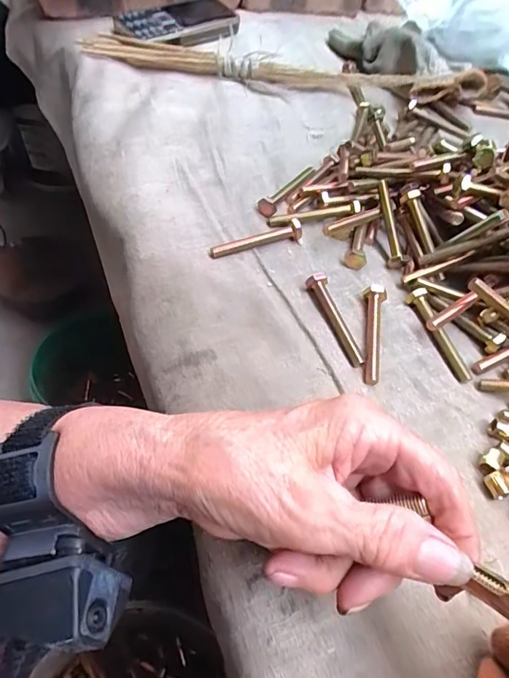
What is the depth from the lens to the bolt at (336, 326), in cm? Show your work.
Edges: (312, 274), (355, 368)
True span across the view: about 6.4 cm
Span in the image = sqrt((355 - 312)^2 + (368 - 274)^2) = 103 px
Focal length: about 440 px
Distance = focal length * true span / span in the image = 440 * 6.4 / 103 = 27.3 cm
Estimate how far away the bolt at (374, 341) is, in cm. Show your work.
Edges: (374, 284), (374, 385)
True span across the view: about 6.1 cm
Span in the image = 385 - 284 = 101 px
Distance = focal length * true span / span in the image = 440 * 6.1 / 101 = 26.6 cm
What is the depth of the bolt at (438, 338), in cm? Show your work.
Edges: (413, 289), (463, 383)
True span across the view: about 6.5 cm
Span in the image = sqrt((463 - 413)^2 + (383 - 289)^2) = 106 px
Distance = focal length * true span / span in the image = 440 * 6.5 / 106 = 27.0 cm
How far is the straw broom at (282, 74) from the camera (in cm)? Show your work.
Edges: (82, 50), (487, 90)
True span across the view: about 38.8 cm
Span in the image = sqrt((487 - 82)^2 + (90 - 50)^2) = 407 px
Distance = focal length * true span / span in the image = 440 * 38.8 / 407 = 41.9 cm
